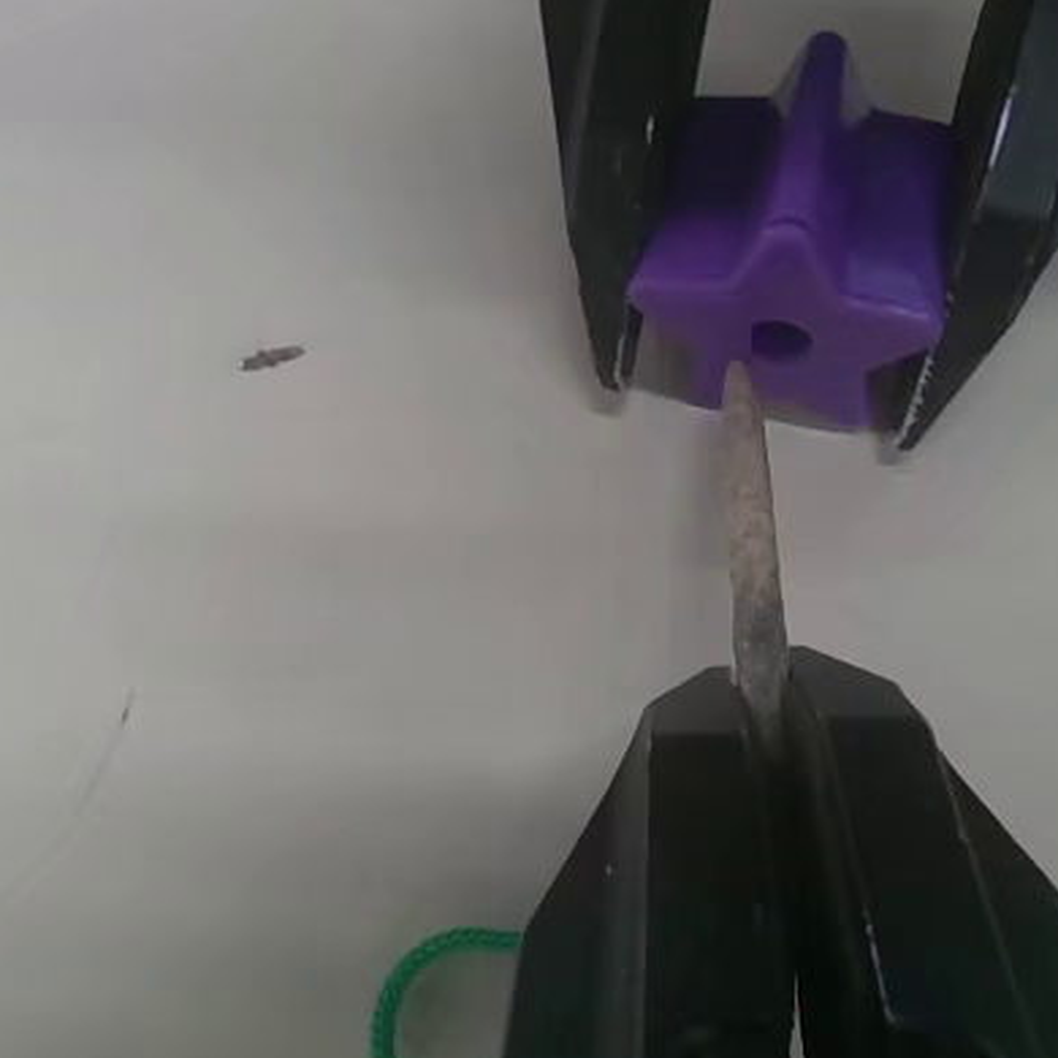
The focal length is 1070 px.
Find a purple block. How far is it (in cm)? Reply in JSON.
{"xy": [793, 253], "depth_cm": 10.3}
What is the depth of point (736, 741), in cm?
7.5
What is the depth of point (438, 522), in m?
0.12
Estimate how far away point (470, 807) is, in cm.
10.4
